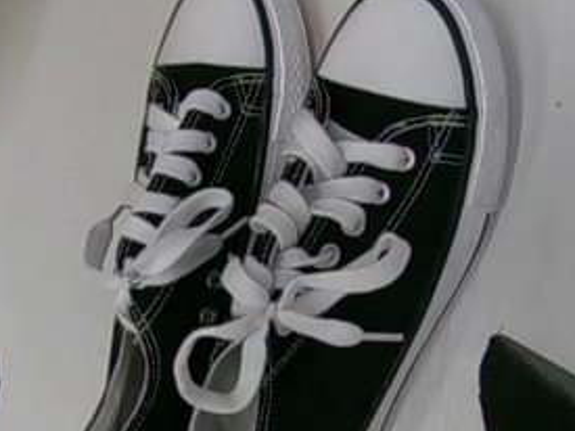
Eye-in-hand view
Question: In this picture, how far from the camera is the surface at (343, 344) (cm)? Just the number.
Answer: 30.1

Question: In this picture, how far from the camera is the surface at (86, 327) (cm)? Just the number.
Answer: 44.9

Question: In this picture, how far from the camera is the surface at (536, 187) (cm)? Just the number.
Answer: 33.2

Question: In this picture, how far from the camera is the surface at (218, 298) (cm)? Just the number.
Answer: 35.6

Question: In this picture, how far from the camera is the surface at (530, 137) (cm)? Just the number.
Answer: 33.6

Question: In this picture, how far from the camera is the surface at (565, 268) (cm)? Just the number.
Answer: 32.1

